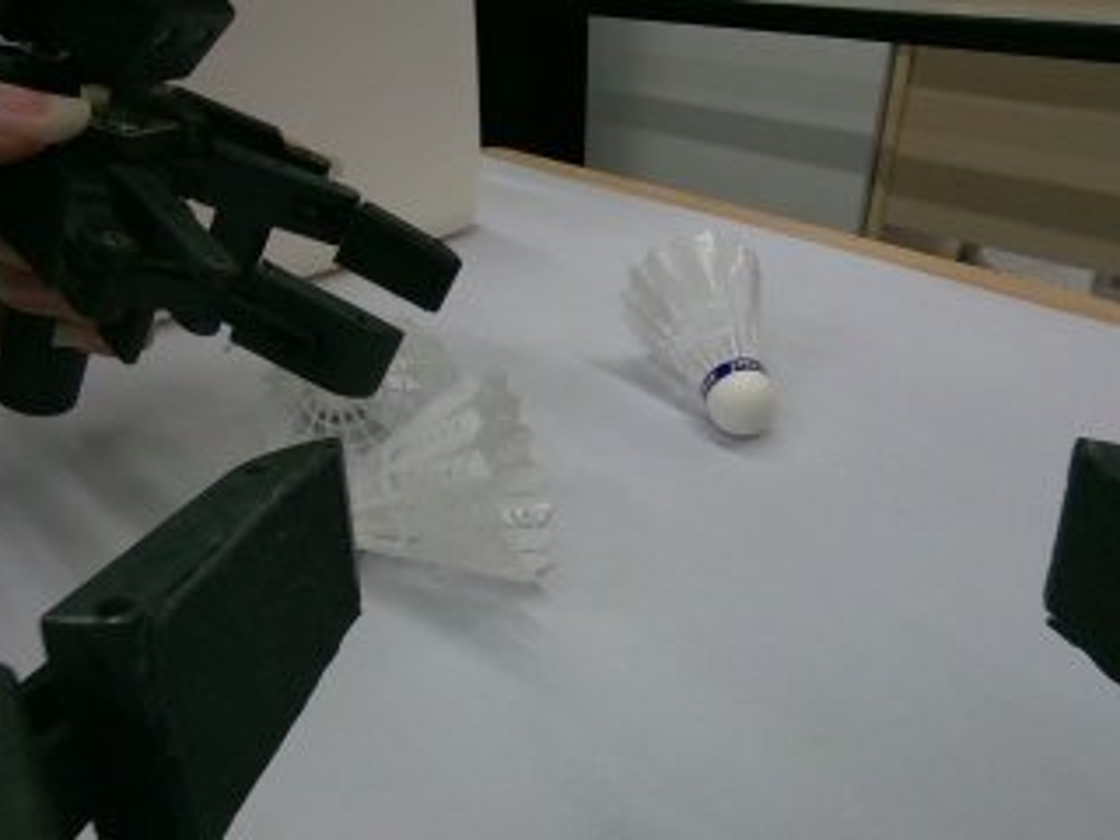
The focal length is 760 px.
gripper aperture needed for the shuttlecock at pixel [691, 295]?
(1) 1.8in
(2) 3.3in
(1) 1.8in

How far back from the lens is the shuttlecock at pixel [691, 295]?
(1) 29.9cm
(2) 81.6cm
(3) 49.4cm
(1) 29.9cm

